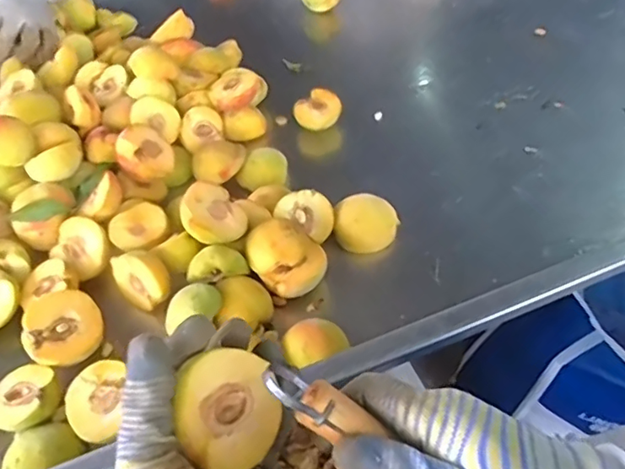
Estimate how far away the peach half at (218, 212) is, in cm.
53.1
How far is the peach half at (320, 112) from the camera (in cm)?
69.3
